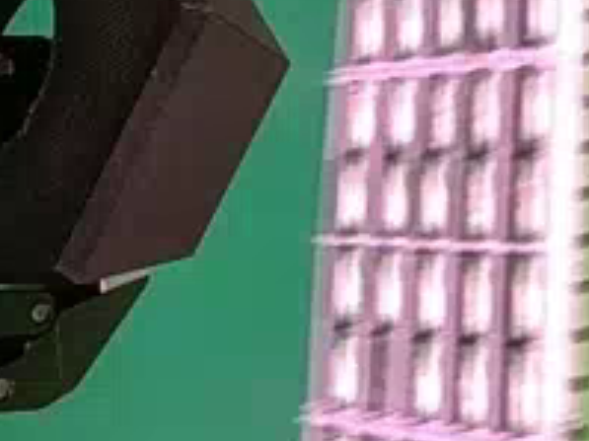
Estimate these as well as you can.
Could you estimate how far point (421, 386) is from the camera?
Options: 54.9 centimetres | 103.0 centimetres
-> 54.9 centimetres
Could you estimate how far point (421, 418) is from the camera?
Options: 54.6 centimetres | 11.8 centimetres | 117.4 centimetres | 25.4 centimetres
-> 54.6 centimetres
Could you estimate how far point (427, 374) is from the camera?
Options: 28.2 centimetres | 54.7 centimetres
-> 54.7 centimetres
